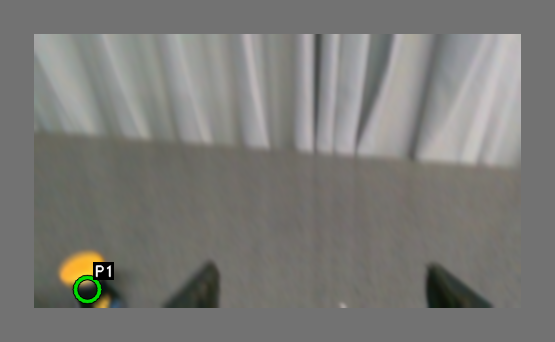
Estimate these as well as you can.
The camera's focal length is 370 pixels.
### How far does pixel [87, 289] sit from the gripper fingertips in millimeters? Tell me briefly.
approx 309mm

